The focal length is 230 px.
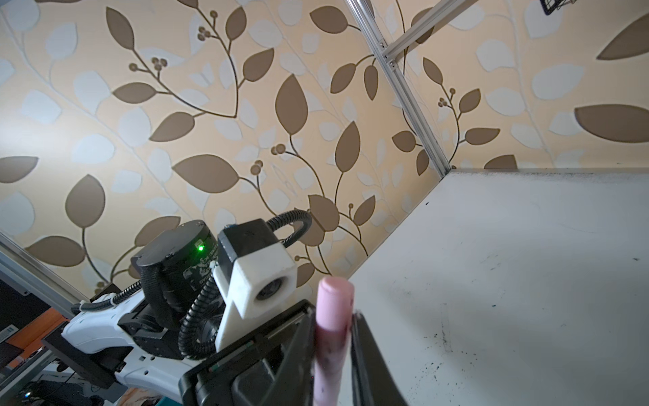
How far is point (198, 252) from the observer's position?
19.5 cm

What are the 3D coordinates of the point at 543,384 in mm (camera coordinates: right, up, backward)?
(265, -221, -285)

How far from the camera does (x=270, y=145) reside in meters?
0.653

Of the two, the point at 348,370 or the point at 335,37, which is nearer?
the point at 348,370

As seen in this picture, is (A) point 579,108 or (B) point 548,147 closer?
(A) point 579,108

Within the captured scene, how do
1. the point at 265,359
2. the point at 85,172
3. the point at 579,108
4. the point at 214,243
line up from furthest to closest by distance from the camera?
the point at 85,172, the point at 579,108, the point at 214,243, the point at 265,359

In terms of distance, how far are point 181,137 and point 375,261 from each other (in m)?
0.614

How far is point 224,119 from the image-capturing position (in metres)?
0.607

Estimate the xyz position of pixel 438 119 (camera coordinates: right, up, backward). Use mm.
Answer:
(340, 235, -735)

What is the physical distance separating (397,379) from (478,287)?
8.50 inches

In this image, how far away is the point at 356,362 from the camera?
0.071 m

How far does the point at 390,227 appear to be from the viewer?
2.680 feet

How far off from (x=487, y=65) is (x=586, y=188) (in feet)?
1.016

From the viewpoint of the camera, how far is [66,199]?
20.45 inches

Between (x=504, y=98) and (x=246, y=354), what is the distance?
0.678 meters

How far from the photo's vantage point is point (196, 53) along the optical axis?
572 mm

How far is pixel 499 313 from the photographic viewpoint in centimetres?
37.4

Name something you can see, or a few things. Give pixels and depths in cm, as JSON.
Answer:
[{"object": "pink cap", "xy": [333, 316], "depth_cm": 8.6}]
